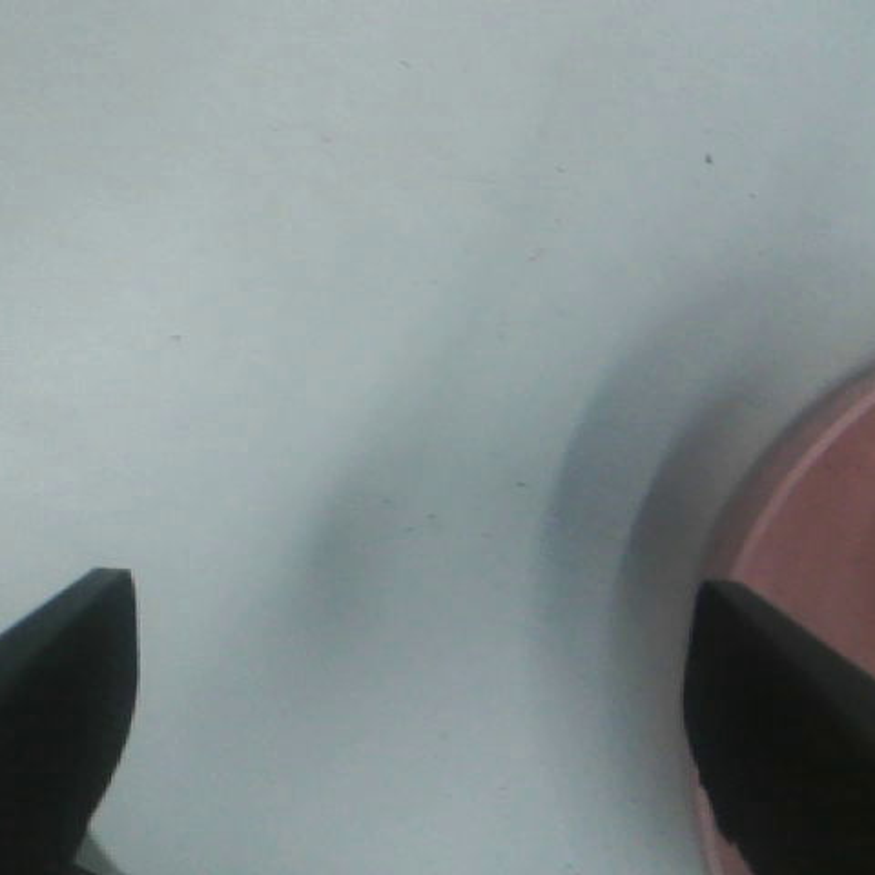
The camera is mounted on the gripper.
The along-axis distance from the fingertips to the pink plate at [859, 549] works out to 104 mm.
In the left-right direction, the pink plate at [859, 549] is displaced from the claw by 115 mm to the right.
